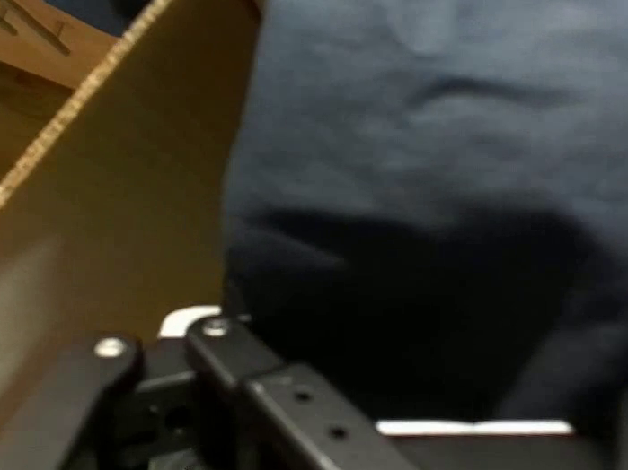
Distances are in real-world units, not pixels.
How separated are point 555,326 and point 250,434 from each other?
0.056 meters

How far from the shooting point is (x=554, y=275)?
0.111 m

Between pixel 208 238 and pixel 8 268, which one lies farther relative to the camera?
pixel 208 238

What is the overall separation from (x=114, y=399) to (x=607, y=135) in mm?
87

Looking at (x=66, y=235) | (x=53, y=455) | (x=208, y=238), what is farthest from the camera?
(x=208, y=238)

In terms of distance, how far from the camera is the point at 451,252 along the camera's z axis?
0.114m

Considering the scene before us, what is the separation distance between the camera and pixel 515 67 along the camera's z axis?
0.110 m

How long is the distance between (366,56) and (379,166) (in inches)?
0.76

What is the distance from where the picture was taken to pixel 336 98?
11.6cm

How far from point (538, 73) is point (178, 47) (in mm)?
94

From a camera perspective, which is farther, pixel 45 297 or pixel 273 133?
pixel 45 297

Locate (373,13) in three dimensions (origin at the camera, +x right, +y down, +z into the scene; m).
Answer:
(0.010, -0.039, 0.115)

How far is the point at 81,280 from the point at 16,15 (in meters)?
0.820

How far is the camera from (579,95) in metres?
0.107

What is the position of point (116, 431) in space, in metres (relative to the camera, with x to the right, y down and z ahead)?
(-0.032, 0.032, 0.105)

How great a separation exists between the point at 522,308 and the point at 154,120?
0.364 feet

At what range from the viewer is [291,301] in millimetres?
126

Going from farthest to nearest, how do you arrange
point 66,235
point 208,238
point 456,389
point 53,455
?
point 208,238 → point 66,235 → point 456,389 → point 53,455

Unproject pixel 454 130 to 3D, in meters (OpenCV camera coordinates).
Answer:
(0.023, -0.017, 0.110)

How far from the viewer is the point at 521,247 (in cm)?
11.1

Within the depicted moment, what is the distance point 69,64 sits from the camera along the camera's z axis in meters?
1.034

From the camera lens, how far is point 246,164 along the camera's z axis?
0.397ft

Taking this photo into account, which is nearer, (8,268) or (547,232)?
(547,232)
